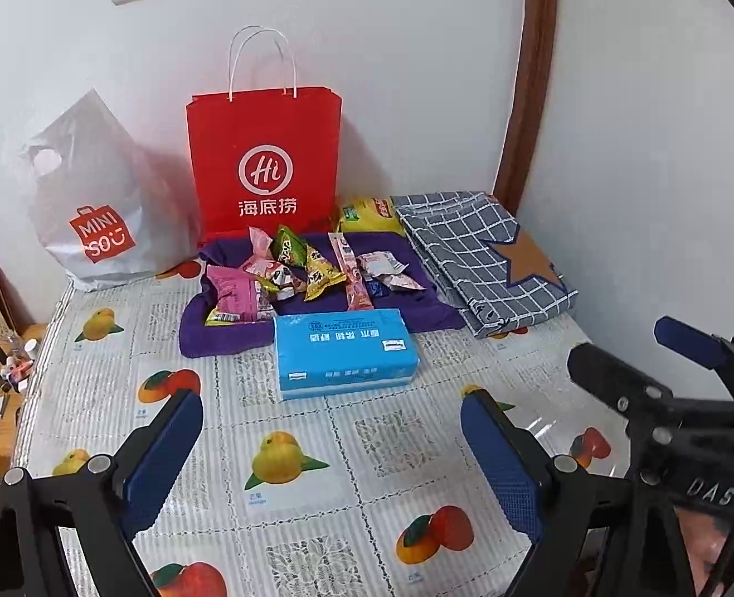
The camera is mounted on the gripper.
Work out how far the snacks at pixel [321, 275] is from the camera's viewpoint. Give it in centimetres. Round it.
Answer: 49 cm
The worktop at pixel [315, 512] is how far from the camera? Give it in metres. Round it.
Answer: 0.28 m
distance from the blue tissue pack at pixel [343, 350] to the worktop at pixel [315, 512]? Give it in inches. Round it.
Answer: 7 in
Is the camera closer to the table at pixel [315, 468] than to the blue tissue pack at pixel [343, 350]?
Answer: Yes
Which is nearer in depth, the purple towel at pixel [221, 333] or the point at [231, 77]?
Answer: The purple towel at pixel [221, 333]
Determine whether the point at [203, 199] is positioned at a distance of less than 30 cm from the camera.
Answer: No
